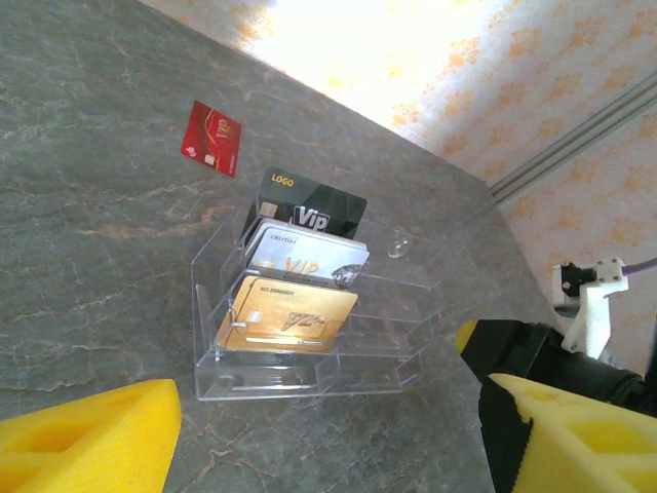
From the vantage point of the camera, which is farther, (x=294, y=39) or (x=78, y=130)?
(x=294, y=39)

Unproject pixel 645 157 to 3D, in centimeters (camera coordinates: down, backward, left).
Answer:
(-15.7, -69.8, -56.1)

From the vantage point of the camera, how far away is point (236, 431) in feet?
0.86

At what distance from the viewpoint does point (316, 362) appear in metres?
0.33

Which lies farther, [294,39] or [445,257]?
[445,257]

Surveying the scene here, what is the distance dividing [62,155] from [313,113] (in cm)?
33.7

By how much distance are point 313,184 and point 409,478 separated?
25.0cm

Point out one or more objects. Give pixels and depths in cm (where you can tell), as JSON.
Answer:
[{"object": "clear acrylic stand", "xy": [309, 379]}, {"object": "black card", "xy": [309, 205], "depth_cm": 26.7}, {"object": "silver card", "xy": [303, 252], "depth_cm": 25.9}, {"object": "gold card", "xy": [288, 319], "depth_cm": 27.2}]

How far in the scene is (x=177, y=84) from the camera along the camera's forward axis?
1.329 feet

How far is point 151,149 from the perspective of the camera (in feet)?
1.12

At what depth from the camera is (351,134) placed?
59.0 centimetres

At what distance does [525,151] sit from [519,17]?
1.003 feet

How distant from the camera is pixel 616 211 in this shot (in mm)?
716

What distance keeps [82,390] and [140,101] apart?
10.06 inches

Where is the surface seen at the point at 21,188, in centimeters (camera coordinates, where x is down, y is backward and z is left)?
(-3.8, -25.6, 19.4)

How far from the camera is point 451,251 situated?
23.25 inches

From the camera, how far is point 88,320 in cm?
24.1

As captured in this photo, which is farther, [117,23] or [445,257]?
[445,257]
